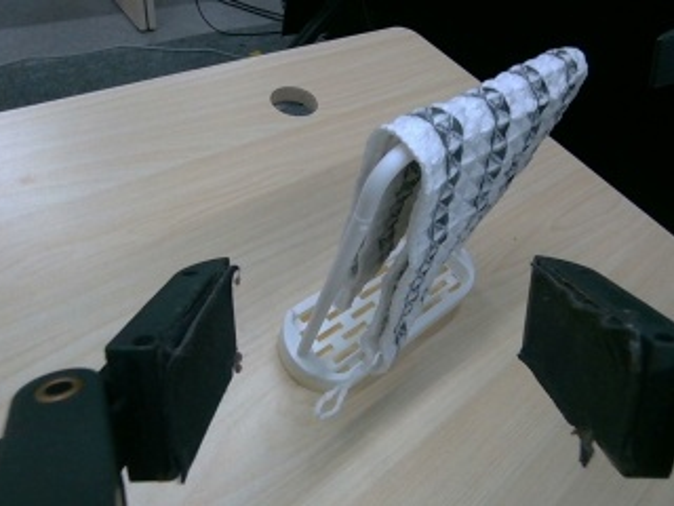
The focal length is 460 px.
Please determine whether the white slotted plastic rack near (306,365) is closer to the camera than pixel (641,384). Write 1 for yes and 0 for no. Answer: 0
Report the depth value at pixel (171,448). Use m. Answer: about 0.068 meters
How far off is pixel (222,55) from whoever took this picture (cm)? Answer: about 157.4 centimeters
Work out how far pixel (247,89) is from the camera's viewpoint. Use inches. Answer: about 18.6 inches
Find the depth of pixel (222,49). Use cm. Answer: about 159.6 centimeters
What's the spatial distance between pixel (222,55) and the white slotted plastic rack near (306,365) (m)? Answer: about 1.538 meters
